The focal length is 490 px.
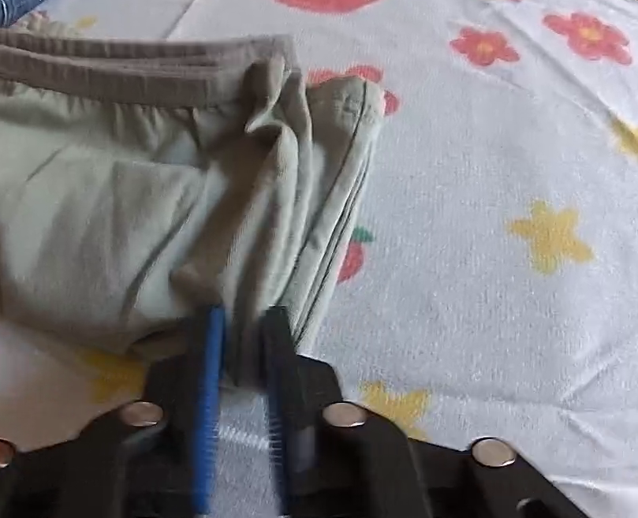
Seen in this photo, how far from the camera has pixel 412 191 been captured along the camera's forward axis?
0.616 ft

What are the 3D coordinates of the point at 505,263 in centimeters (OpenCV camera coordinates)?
(6.6, 0.3, 16.9)

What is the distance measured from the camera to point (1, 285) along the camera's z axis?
0.14m

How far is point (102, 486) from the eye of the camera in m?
0.06

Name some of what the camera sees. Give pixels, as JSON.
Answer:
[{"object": "stretchy waistband", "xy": [127, 81]}]

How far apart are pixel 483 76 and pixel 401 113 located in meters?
0.06

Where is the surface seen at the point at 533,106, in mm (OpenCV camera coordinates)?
(104, -69, 215)

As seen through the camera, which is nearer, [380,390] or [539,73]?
[380,390]

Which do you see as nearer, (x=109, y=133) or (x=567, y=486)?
(x=567, y=486)

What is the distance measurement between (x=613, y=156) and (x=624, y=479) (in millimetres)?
140

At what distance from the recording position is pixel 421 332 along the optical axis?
0.15 meters

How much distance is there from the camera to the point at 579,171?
0.19m

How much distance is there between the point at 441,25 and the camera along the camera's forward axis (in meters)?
0.26

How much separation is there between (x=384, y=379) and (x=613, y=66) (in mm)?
223

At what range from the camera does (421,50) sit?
24.1 centimetres

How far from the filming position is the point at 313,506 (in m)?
0.07

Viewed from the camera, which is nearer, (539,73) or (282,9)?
(539,73)

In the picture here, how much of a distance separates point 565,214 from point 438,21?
0.14 meters
